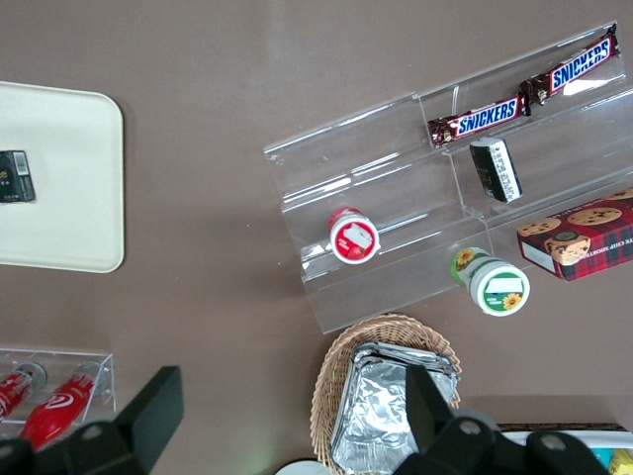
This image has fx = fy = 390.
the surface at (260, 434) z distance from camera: 67.9 centimetres.
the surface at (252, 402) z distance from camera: 66.5 centimetres.
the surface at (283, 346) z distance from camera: 64.2 centimetres.
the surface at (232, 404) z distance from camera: 66.5 centimetres.
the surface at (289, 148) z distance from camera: 56.1 centimetres.
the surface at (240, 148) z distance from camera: 56.4 centimetres.
